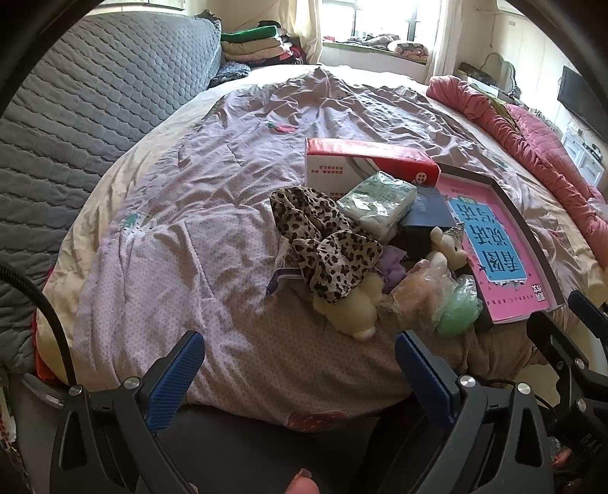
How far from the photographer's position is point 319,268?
6.59 inches

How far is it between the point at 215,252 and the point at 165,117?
0.751m

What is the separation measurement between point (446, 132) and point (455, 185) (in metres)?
0.359

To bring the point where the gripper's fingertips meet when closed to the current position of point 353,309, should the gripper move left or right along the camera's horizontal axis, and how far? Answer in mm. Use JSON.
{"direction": "right", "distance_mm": 43}

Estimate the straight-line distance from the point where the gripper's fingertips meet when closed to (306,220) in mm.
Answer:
87

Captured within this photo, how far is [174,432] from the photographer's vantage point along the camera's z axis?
14.3 cm

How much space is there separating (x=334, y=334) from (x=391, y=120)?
626mm

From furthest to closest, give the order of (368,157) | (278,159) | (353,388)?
(278,159) > (368,157) > (353,388)

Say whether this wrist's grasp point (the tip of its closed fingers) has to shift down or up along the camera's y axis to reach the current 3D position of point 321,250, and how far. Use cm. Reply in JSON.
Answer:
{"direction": "up", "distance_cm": 4.6}

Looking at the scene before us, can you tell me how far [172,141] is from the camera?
1.434ft

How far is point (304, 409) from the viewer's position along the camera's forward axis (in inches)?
7.11

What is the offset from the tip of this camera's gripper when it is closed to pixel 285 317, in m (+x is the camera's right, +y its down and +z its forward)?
(-0.014, 0.013, 0.077)

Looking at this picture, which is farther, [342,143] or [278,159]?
[278,159]

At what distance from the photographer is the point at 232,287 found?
9.04 inches

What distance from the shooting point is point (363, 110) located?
1.764 feet

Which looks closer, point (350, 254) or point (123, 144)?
point (350, 254)

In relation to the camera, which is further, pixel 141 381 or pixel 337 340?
pixel 337 340

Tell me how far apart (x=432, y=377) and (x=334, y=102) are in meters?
0.697

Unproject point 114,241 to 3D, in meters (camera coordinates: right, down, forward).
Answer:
(-0.264, -0.034, 0.249)

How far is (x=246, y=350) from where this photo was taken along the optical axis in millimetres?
196

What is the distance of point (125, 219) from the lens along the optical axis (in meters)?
0.276

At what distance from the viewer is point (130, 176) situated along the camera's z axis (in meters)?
0.349

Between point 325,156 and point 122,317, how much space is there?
11.54 inches

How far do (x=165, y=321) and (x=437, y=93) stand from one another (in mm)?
1453

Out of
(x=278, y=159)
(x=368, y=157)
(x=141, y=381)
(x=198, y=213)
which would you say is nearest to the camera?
(x=141, y=381)

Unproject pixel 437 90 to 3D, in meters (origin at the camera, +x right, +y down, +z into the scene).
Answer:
(0.731, -0.942, 0.822)

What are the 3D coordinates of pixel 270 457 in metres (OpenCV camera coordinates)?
(-0.026, 0.163, 0.147)
